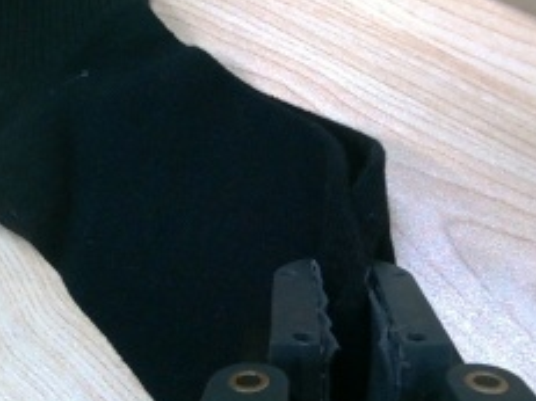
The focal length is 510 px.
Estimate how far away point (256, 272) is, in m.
0.131
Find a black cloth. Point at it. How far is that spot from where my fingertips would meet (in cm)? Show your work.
Where the fingertips would meet: pixel (335, 298), depth ~ 11.2 cm
Black cloth: pixel (172, 181), depth ~ 15.2 cm
Ahead = object depth - fingertip depth = 15.2 - 11.2 = 4.0 cm
Right of the fingertips ~ -4.6 cm
Down from the fingertips ~ -3.3 cm
Distance = sqrt(ahead**2 + right**2 + down**2) = sqrt(4.0**2 + (-4.6)**2 + (-3.3)**2) = 6.9 cm
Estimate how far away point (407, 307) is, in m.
0.075
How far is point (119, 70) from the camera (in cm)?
17.1
